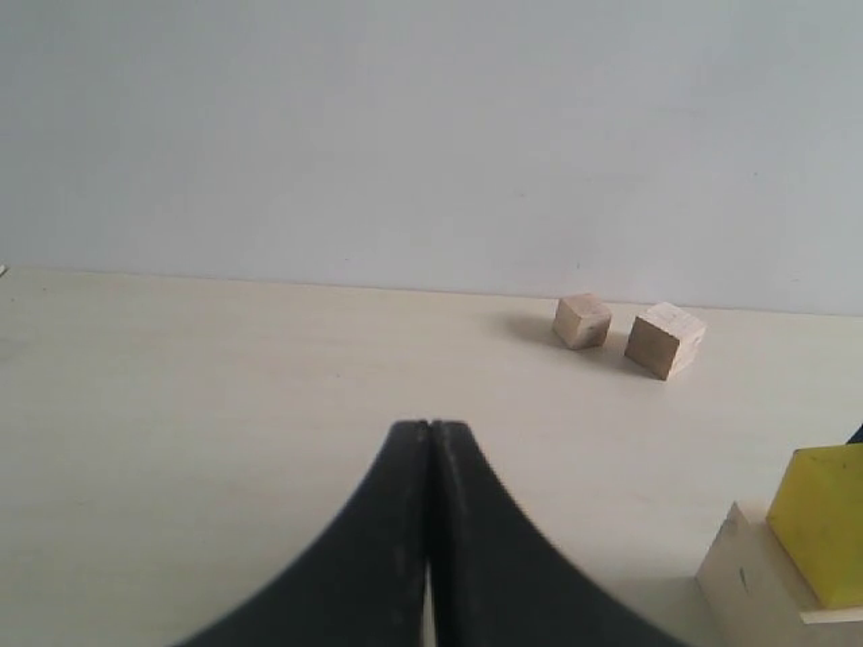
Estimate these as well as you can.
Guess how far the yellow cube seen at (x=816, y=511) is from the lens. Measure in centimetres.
35.9
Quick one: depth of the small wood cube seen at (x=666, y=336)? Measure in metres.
0.631
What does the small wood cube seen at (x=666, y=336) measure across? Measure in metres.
0.066
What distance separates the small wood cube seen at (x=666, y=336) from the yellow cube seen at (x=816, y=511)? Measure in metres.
0.282
